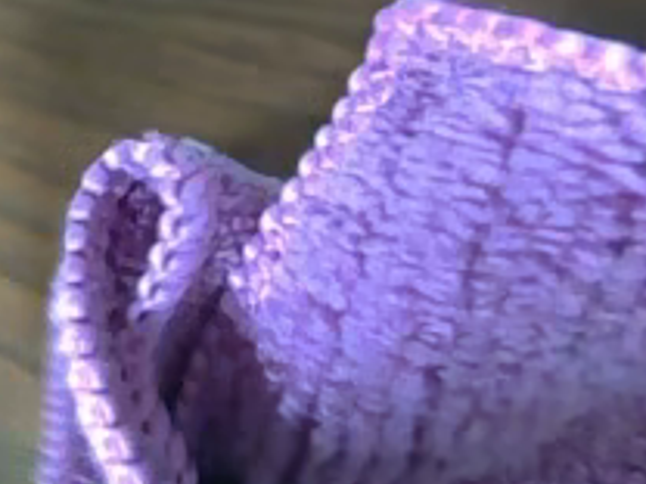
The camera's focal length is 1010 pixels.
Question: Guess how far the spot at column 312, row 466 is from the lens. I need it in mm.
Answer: Approx. 125mm.

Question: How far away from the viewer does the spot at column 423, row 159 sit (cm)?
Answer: Approx. 13.2cm.

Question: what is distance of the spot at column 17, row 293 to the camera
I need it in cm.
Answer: Approx. 18.4cm.

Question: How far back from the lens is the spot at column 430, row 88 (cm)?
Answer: Approx. 13.5cm.

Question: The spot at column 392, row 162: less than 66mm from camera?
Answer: No.

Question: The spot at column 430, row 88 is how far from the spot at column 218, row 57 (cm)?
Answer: Approx. 5.4cm.

